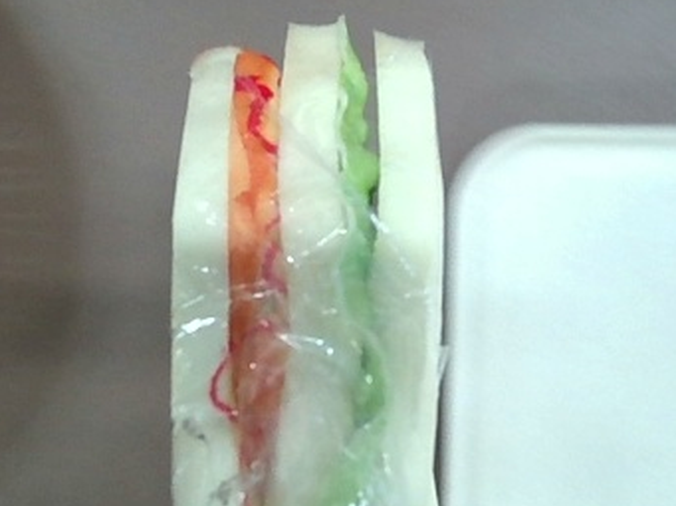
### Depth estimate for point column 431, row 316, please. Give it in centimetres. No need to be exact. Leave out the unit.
12

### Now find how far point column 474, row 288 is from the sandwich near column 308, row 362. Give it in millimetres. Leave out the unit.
199

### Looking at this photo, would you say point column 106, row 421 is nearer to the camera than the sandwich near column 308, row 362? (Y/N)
N

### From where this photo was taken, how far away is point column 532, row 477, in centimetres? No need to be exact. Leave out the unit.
31

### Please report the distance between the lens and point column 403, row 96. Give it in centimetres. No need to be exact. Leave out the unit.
14

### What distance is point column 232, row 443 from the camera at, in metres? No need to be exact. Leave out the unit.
0.11

